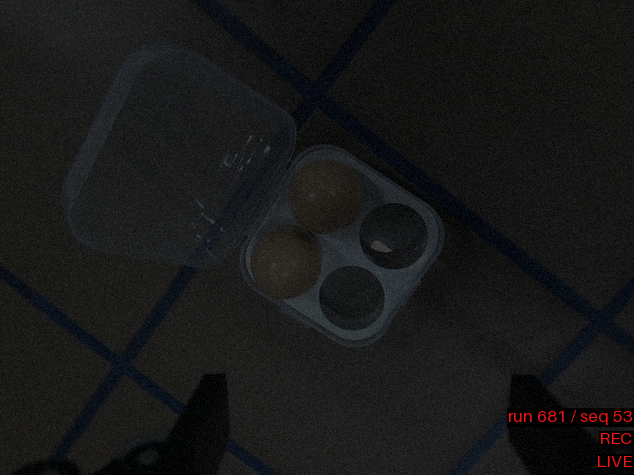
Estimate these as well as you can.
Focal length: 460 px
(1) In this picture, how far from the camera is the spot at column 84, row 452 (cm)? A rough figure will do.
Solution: Looks like 35 cm.
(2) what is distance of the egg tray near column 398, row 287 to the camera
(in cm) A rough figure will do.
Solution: Its depth is about 28 cm.
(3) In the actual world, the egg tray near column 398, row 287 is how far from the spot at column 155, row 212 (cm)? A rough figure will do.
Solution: It comes to 17 cm.
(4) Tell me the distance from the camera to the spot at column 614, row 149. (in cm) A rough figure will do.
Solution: 28 cm or so.
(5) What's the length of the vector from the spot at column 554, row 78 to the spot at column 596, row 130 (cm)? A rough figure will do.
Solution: Roughly 4 cm in a straight line.
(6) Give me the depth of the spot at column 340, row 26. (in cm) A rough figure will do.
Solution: The spot at column 340, row 26 sits about 28 cm away.
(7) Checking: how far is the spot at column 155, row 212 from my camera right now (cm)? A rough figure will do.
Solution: I'd estimate 31 cm.
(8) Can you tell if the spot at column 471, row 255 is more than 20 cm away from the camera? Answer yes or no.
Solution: yes
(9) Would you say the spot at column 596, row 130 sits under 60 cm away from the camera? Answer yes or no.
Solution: yes
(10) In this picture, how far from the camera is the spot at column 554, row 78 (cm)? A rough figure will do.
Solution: 28 cm or so.
